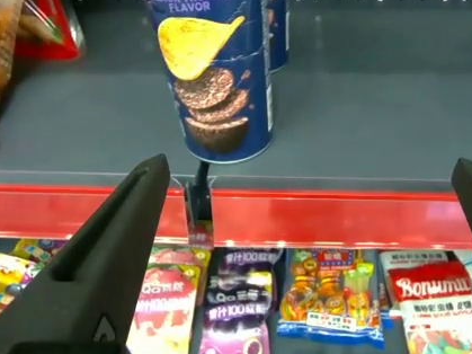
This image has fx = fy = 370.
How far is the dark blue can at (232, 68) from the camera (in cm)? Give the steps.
Real size ≈ 6.1 cm
Edges: (167, 70), (270, 67)
Size in pixels = √((270 − 167)² + (70 − 67)²) = 103 px
Depth = focal length × real size / size in pixels = 370 × 6.1 / 103 = 21.9 cm
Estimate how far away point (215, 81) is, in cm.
21.6
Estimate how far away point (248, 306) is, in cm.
61.9
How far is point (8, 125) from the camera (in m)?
0.30
